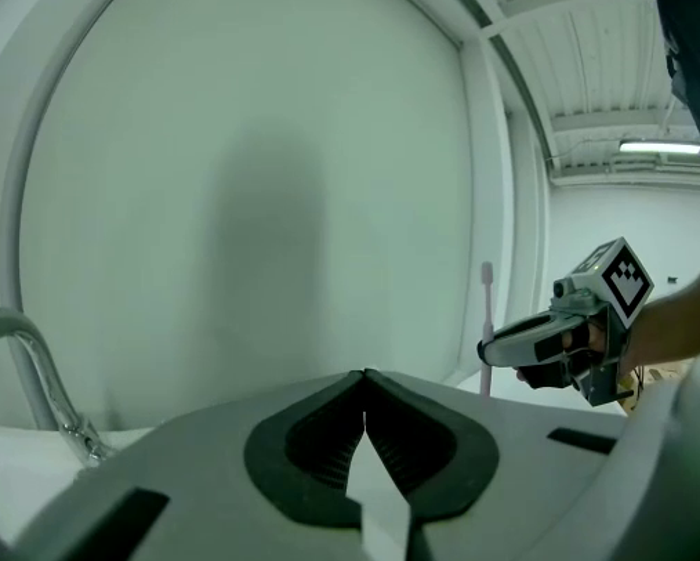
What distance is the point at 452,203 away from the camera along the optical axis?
0.82 meters

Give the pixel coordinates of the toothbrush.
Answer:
[488, 325]

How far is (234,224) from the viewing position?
368 millimetres

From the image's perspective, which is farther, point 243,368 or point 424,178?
point 424,178

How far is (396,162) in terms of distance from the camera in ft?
1.95

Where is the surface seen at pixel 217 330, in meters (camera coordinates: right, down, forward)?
(-0.266, 0.104, 0.376)

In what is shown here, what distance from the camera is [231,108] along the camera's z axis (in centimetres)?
31.4

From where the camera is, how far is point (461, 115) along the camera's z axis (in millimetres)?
839

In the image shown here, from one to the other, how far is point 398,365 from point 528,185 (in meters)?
1.97

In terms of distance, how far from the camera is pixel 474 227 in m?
0.97

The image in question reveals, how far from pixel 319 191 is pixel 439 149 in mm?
614

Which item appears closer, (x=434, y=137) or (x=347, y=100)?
(x=347, y=100)

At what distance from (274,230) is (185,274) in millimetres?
194

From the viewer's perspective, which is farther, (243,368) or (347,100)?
(347,100)

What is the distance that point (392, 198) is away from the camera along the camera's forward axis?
601 mm

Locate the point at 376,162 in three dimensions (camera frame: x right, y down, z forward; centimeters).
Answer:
(7.5, -34.1, 54.5)

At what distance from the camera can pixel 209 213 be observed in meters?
0.34

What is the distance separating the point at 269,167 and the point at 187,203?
0.18 meters
